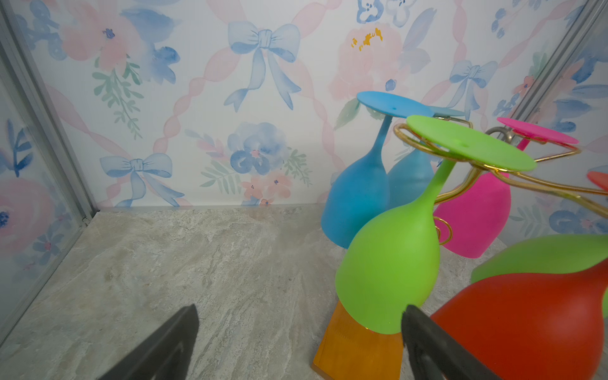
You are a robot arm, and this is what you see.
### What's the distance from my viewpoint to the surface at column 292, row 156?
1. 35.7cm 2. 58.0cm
2

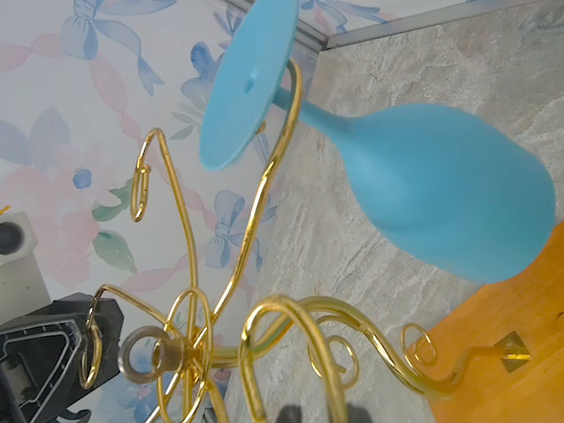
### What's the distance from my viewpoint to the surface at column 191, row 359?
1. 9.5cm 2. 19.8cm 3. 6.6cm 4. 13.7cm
2

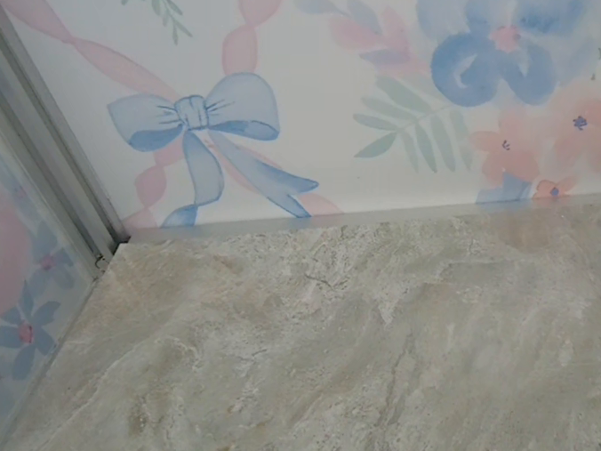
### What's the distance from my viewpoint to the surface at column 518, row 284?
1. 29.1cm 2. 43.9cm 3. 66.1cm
2

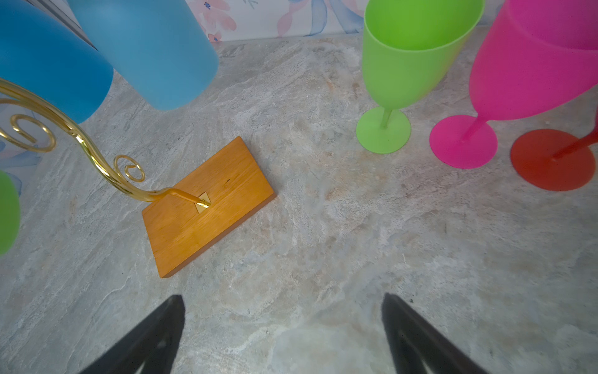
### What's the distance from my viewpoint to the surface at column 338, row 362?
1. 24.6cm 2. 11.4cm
1

